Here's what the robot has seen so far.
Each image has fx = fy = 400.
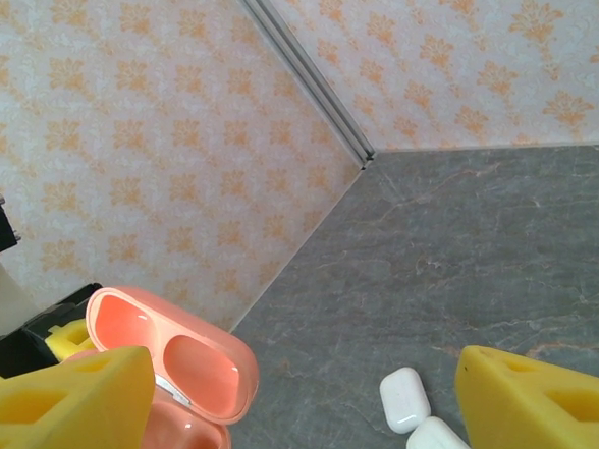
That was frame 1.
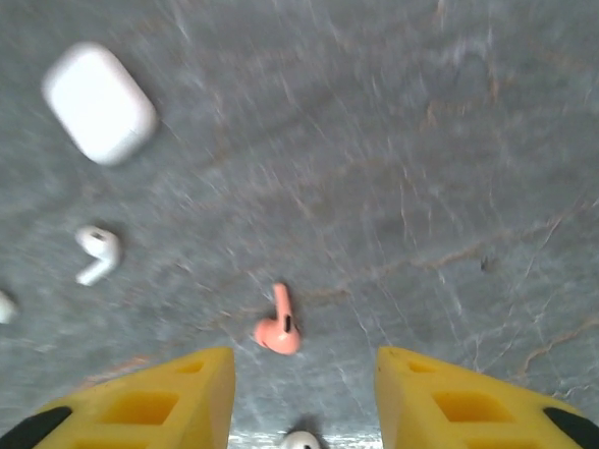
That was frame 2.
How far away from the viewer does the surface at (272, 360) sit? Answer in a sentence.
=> As far as I can tell, the surface at (272, 360) is 19.9cm from the camera.
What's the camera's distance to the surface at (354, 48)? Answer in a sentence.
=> The surface at (354, 48) appears at a camera distance of 19.7cm.
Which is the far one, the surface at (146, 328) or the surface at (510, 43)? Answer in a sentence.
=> Checking the surface at (146, 328) against the surface at (510, 43), the farther from the camera turns out to be the surface at (146, 328).
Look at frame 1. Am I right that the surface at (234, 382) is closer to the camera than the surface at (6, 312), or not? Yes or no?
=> yes
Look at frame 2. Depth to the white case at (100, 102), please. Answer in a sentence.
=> The distance between the lens and the white case at (100, 102) is 20.1cm.
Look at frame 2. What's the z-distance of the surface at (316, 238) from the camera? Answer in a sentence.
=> Measured from the camera, the surface at (316, 238) is 19.7cm away.
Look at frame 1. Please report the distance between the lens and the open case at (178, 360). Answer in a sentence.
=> In camera coordinates, the open case at (178, 360) has a depth of 11.6cm.
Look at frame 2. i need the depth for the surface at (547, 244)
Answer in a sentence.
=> The z-distance from the camera to the surface at (547, 244) is 17.7cm.
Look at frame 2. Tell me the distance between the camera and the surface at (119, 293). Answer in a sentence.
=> The distance between the lens and the surface at (119, 293) is 21.6cm.
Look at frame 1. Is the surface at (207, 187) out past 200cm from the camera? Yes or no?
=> no
